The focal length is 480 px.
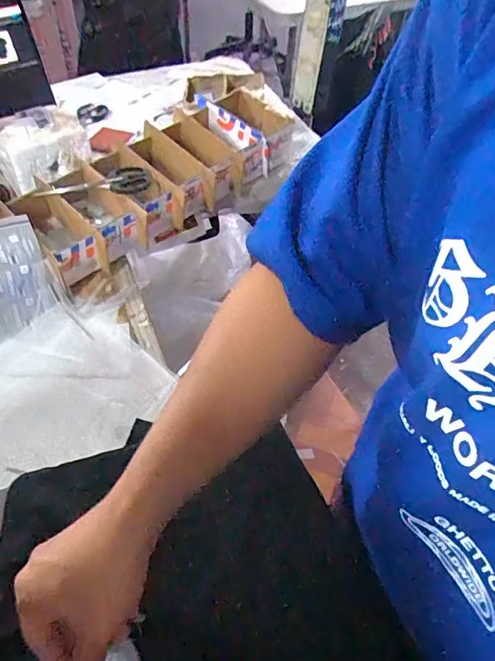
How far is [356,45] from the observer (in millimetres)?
1450

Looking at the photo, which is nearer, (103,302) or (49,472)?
(49,472)

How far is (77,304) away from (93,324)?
0.202ft

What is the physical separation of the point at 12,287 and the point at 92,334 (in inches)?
5.39

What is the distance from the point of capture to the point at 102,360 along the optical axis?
0.709 metres

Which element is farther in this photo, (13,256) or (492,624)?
(13,256)

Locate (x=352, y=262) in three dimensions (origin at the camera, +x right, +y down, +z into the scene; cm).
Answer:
(6.5, -4.1, 31.0)

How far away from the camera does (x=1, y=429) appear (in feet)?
2.024

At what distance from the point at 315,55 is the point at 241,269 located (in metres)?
0.580

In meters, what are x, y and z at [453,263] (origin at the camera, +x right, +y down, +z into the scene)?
(0.095, -0.030, 0.235)

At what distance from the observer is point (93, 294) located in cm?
81.3

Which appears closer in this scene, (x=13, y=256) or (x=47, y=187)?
(x=13, y=256)

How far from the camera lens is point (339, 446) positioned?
140.1cm

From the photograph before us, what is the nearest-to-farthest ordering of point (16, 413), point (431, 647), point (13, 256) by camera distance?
point (431, 647) → point (16, 413) → point (13, 256)

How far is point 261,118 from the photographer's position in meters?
1.006

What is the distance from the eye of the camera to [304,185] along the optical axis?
32.6cm

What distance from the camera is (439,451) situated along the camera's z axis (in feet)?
0.896

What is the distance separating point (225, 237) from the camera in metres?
1.458

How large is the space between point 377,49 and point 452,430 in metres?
1.524

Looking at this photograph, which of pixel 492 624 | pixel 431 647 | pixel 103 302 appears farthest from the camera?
pixel 103 302

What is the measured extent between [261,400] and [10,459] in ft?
1.378

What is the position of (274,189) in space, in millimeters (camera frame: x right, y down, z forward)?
(54, -294, 1057)

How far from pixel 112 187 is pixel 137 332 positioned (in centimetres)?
26.2
